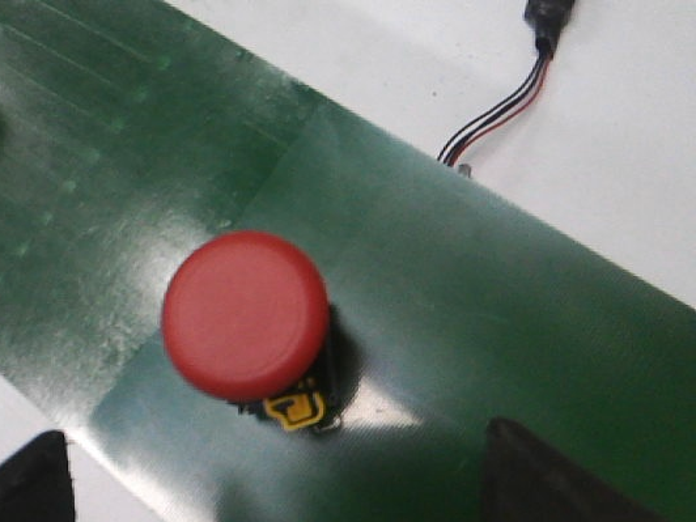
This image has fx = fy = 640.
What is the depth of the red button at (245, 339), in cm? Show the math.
Physical size ≈ 4.0 cm
Edge pixels: (245, 232), (245, 400)
Size in the image = 400 - 232 = 168 px
Distance from the camera = focal length · physical size / size in the image = 640 · 4.0 / 168 = 15.2 cm
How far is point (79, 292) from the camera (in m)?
0.23
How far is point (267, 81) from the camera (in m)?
0.24
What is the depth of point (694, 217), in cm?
27.0
